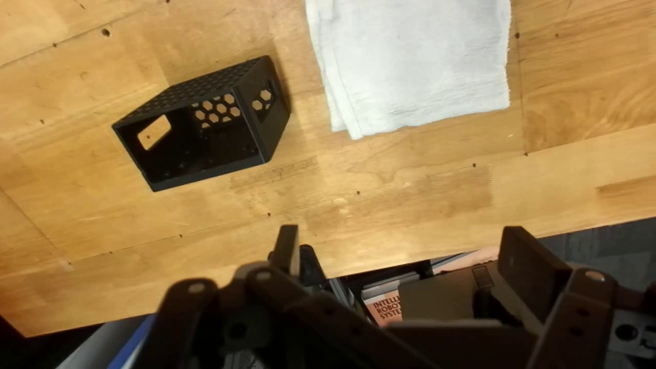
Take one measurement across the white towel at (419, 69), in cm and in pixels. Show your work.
True size: about 20.3 cm
Opposite edges: (321, 69), (505, 69)
Apparent size = 505 - 321 = 184 px
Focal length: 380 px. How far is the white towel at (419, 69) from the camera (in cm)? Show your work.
Distance = focal length * true size / apparent size = 380 * 20.3 / 184 = 41.9 cm
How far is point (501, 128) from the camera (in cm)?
47.2
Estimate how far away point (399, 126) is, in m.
0.460
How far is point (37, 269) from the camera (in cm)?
65.9
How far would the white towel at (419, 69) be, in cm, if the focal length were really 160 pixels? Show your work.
Distance = focal length * true size / apparent size = 160 * 20.3 / 184 = 17.7 cm
